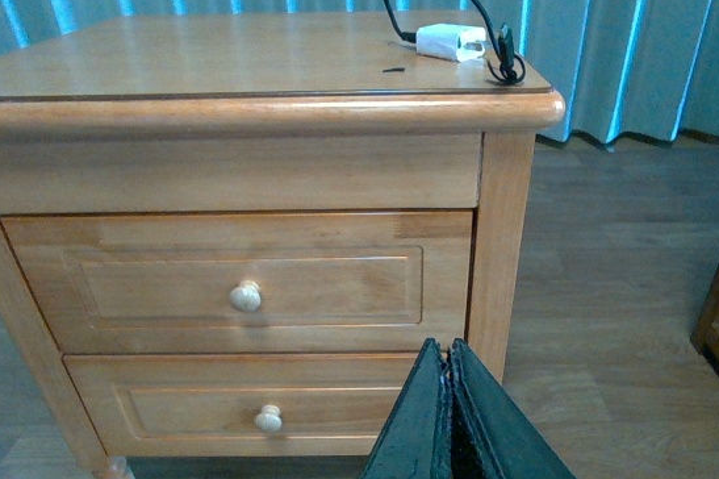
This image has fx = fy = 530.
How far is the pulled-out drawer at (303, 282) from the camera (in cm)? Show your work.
Real size: about 36.7 cm
Endpoints: (30, 286), (466, 280)
Size in pixels = sqrt((466 - 30)^2 + (286 - 280)^2) = 436 px
Depth = focal length * real size / size in pixels = 530 * 36.7 / 436 = 44.6 cm
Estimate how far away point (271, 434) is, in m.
0.54
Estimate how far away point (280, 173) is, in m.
0.38
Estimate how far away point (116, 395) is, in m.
0.51
